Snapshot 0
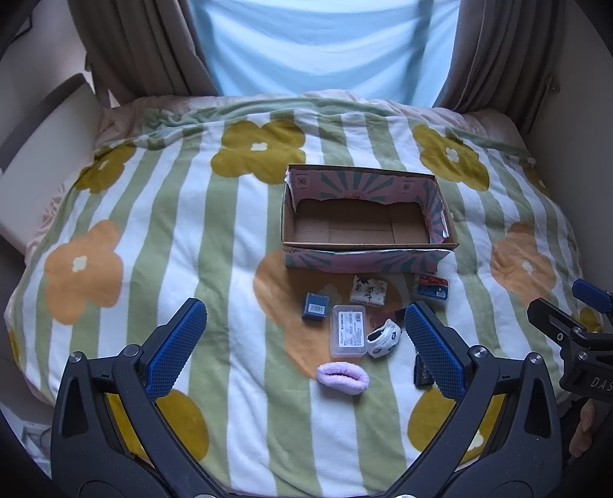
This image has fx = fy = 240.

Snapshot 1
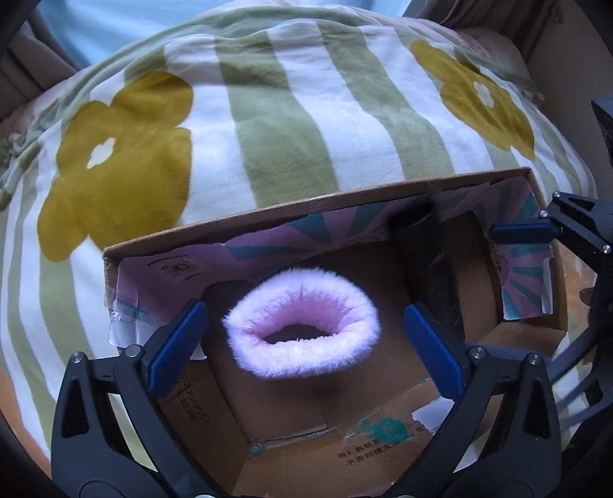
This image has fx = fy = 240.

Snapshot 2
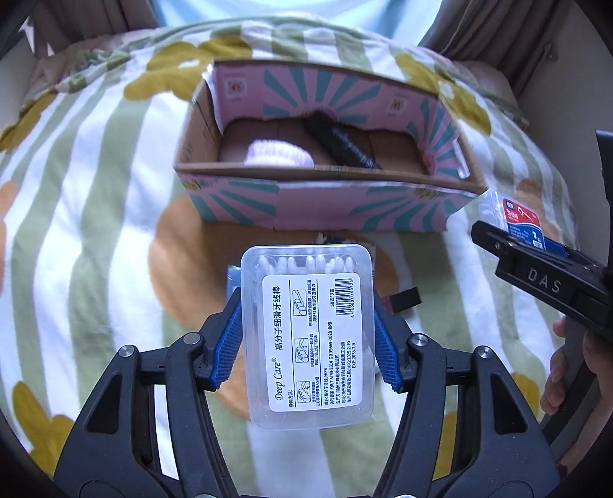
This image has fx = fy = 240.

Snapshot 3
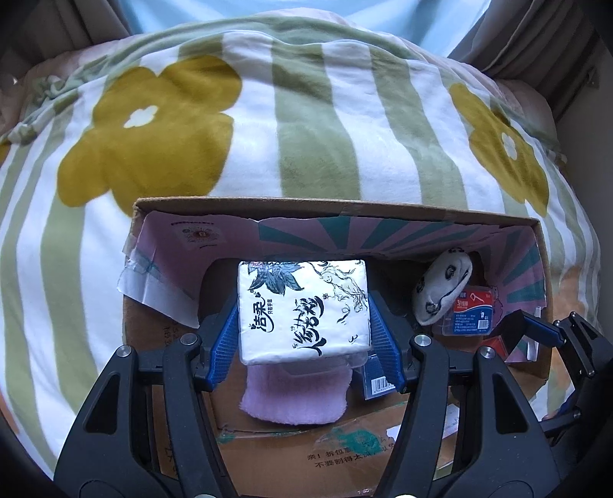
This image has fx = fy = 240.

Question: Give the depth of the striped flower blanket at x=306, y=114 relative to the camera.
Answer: 0.226 m

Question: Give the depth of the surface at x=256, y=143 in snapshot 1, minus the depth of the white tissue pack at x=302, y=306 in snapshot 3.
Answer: 0.092 m

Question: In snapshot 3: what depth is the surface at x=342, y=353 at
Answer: 0.097 m

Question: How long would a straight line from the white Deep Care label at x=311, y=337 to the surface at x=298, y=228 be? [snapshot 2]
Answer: 0.176 m

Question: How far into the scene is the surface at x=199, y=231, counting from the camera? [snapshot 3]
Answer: 0.129 m

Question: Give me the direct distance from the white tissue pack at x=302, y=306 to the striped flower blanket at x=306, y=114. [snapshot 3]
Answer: 0.208 m

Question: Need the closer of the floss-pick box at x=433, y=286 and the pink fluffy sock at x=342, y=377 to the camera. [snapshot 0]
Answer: the pink fluffy sock

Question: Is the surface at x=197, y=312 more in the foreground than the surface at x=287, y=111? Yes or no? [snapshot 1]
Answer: yes

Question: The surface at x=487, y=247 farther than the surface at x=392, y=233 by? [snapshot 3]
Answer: 0.040 m

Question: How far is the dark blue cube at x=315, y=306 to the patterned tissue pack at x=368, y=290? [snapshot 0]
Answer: 0.106 m

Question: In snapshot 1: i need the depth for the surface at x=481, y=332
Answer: 0.176 m

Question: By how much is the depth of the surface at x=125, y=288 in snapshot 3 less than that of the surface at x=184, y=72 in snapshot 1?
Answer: 0.118 m

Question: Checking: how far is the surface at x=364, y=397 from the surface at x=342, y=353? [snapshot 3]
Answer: 0.089 m

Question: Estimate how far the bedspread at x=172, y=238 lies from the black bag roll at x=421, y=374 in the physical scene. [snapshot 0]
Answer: 0.585 m

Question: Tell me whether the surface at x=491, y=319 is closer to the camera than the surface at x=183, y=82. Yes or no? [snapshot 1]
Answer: yes

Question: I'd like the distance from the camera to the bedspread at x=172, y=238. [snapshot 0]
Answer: 0.493 m

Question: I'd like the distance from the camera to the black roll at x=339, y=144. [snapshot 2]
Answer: 0.294 m

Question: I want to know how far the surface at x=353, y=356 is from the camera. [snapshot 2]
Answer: 0.094 m

